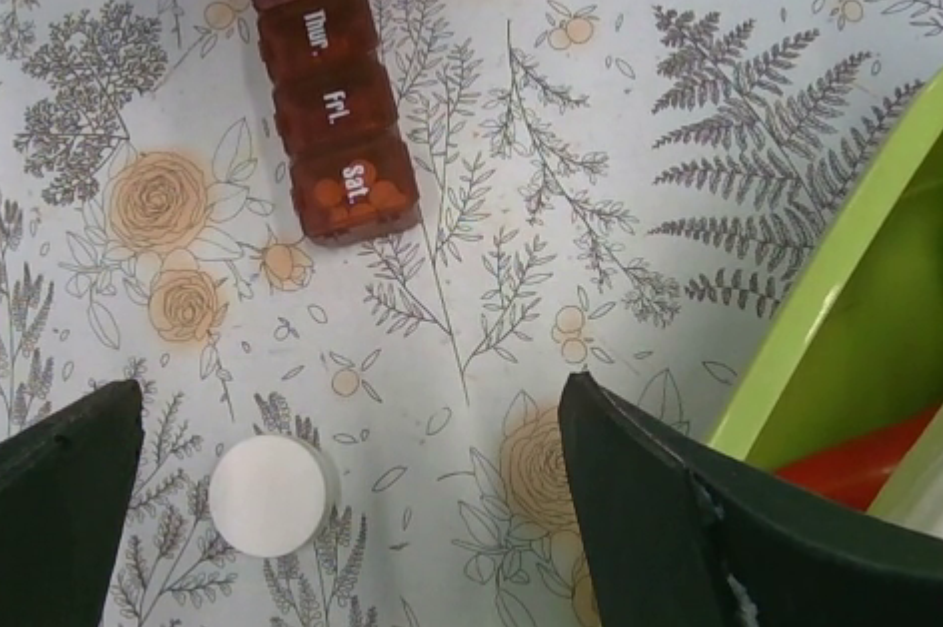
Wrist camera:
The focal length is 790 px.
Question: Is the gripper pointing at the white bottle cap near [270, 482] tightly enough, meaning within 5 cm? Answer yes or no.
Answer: no

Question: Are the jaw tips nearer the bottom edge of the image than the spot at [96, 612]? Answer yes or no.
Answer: no

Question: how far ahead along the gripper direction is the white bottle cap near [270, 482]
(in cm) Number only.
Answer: 3.5

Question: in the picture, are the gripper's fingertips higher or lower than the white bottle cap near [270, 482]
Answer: higher

